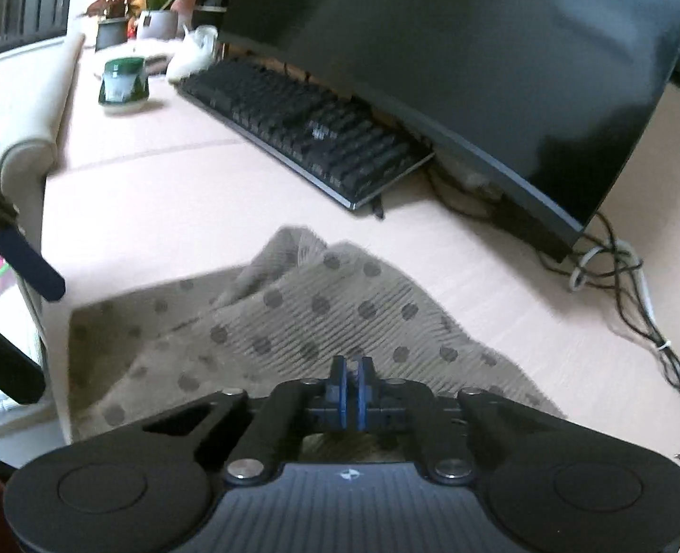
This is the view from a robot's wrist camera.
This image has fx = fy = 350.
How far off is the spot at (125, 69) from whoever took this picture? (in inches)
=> The estimated depth of the spot at (125, 69) from the camera is 15.5 inches.
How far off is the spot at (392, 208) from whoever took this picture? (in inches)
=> The estimated depth of the spot at (392, 208) from the camera is 15.0 inches.
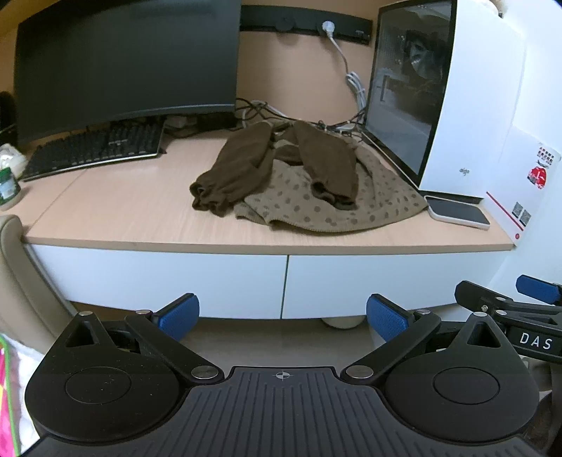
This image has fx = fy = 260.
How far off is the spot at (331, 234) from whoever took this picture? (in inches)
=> The estimated depth of the spot at (331, 234) from the camera is 14.4 inches.
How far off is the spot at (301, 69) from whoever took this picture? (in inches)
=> The estimated depth of the spot at (301, 69) from the camera is 26.4 inches.
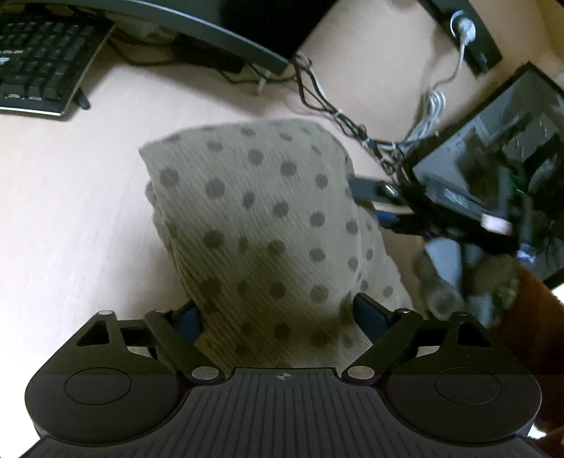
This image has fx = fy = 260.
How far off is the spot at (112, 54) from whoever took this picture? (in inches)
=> The estimated depth of the spot at (112, 54) from the camera is 8.9 inches.
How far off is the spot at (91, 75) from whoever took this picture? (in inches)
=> The estimated depth of the spot at (91, 75) from the camera is 7.7 inches.
